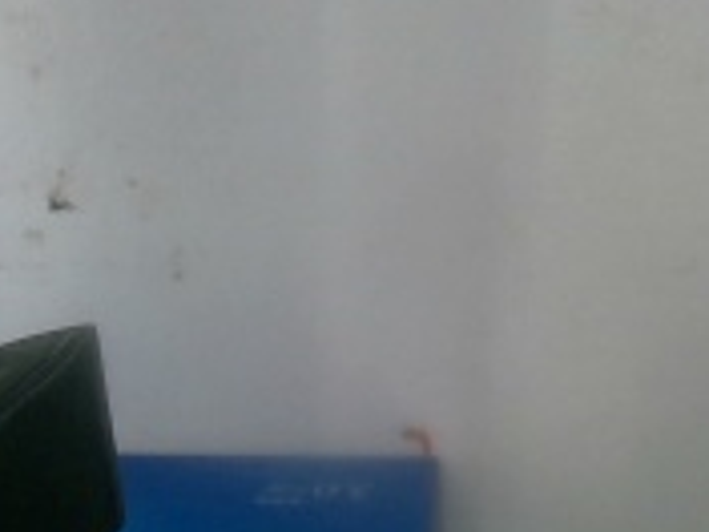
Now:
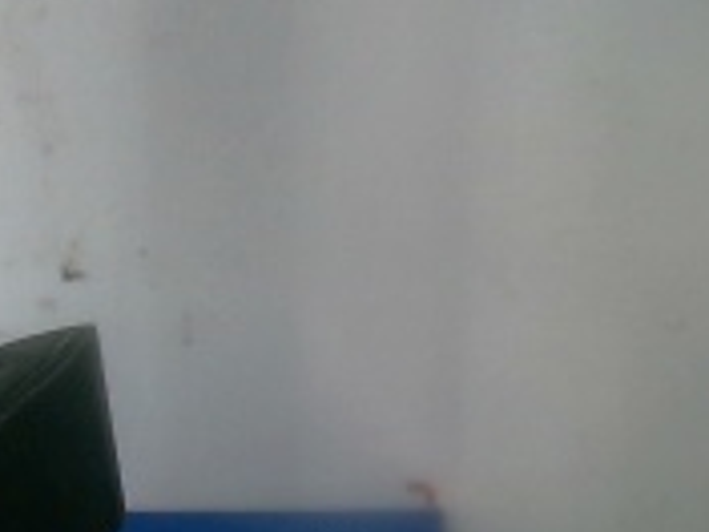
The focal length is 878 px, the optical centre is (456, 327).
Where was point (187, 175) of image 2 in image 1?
[179, 101]
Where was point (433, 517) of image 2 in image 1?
[428, 466]
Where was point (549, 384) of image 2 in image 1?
[552, 328]
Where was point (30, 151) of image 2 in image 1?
[17, 73]
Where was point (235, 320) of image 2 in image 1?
[227, 255]
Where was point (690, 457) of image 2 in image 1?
[698, 408]
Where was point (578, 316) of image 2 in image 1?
[583, 256]
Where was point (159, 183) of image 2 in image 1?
[149, 109]
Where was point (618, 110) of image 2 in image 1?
[629, 39]
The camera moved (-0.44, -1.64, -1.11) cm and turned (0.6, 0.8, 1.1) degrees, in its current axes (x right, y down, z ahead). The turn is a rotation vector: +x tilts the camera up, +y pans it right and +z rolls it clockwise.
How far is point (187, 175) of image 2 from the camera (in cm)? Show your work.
Match in image 1: (179, 101)
Lens distortion: small
Corrected for the turn = (179, 101) rotated by (-0.6, -0.8, -1.1) degrees = (162, 115)
Parallax in y = 115 - 175 = -60 px
Pixels from centre = 115 - 327 = -212 px
Depth = (focal length * move down - pixels from centre * move ahead) / parallax = (878 * (-1.64) - (-212) * (-1.11)) / (-60) = (-1439.92 - 235.32) / (-60) = -1675.24 / (-60) = 27.9 cm
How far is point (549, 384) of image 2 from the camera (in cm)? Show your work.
Match in image 1: (552, 328)
Lens distortion: small
Corrected for the turn = (552, 328) rotated by (-0.6, -0.8, -1.1) degrees = (540, 335)
Parallax in y = 335 - 384 = -49 px
Pixels from centre = 335 - 327 = 8 px
Depth = (focal length * move down - pixels from centre * move ahead) / parallax = (878 * (-1.64) - 8 * (-1.11)) / (-49) = (-1439.92 - (-8.88)) / (-49) = -1431.04 / (-49) = 29.2 cm
